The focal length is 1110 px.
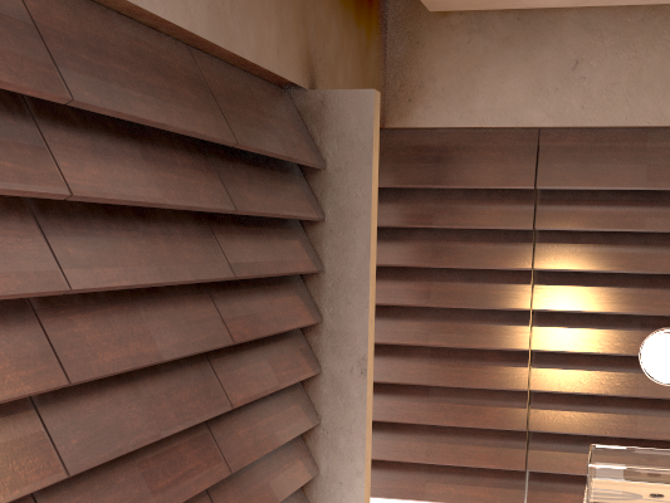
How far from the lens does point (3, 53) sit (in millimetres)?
2034

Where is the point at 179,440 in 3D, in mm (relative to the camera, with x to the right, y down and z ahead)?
(-422, 511, 2988)

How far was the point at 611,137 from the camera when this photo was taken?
525 centimetres

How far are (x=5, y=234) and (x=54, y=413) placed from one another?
42 cm

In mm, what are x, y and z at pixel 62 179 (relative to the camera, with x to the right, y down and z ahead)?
(-545, -144, 2225)

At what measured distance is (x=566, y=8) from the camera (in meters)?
5.25

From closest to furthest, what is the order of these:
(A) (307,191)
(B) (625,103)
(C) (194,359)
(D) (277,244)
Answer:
(C) (194,359)
(D) (277,244)
(A) (307,191)
(B) (625,103)

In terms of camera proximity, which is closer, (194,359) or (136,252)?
(136,252)

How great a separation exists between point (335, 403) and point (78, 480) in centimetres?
178

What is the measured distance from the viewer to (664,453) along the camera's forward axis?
3513 millimetres

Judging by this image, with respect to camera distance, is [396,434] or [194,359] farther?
[396,434]

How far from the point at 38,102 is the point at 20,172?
0.95ft

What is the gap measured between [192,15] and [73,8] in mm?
580

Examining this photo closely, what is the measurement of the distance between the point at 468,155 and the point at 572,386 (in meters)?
1.20

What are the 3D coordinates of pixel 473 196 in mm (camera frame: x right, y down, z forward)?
(661, -260, 5359)

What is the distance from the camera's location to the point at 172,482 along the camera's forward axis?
283 centimetres

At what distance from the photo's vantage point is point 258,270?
3397 mm

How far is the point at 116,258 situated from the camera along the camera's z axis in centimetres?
250

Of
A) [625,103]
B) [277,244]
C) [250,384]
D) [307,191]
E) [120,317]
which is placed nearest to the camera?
[120,317]

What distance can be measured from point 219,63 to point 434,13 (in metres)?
2.19

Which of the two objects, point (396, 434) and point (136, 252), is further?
point (396, 434)

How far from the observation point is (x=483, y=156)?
5349 millimetres

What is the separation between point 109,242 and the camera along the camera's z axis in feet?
8.26
